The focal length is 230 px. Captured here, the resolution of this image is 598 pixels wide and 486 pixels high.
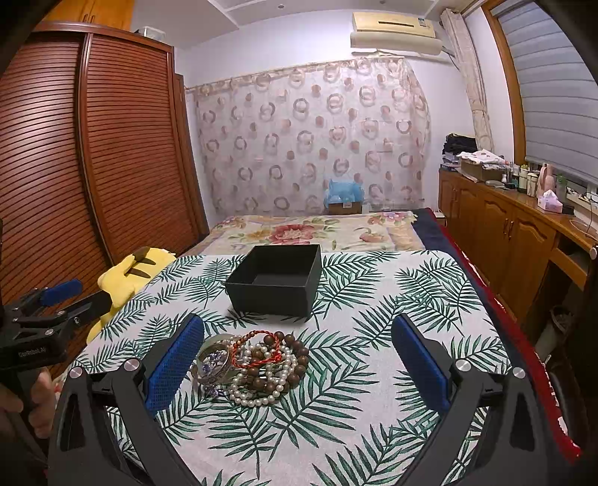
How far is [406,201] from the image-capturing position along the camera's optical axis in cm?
205.3

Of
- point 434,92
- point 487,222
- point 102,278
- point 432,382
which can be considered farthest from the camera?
point 434,92

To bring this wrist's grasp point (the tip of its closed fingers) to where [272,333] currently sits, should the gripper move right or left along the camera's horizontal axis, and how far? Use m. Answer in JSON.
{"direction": "left", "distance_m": 0.033}

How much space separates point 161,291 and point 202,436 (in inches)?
14.05

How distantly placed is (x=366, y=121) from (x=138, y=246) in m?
2.059

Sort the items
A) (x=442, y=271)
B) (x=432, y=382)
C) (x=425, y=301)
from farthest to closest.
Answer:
(x=442, y=271) > (x=425, y=301) > (x=432, y=382)

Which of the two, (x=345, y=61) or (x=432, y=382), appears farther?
(x=345, y=61)

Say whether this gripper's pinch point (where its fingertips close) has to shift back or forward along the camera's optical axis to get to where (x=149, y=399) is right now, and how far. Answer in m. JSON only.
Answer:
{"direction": "back", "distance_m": 0.076}

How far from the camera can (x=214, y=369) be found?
0.235m

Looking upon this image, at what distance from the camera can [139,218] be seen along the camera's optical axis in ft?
3.162

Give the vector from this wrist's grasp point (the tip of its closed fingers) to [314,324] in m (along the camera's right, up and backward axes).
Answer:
(0.023, -0.066, -0.187)

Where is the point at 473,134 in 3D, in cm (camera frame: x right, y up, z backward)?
(176.6, 119.0, -157.8)

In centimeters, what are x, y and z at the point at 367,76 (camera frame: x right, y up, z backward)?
(65.3, 163.7, -160.9)

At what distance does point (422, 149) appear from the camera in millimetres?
1810

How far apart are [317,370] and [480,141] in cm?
223.6

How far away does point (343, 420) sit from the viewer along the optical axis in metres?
0.182

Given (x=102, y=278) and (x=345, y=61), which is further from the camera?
(x=345, y=61)

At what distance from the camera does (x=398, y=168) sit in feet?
6.380

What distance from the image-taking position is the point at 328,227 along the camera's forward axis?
139.0cm

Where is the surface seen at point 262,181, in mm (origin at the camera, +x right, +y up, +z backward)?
(-352, 715, -2236)

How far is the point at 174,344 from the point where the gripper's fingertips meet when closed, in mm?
71

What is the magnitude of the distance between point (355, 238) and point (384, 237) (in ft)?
0.540

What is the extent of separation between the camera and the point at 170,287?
0.454m

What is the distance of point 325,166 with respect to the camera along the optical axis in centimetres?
210.7

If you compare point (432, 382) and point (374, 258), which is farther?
point (374, 258)

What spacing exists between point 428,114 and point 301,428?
243.1 cm

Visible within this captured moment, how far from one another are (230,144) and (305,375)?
2341mm
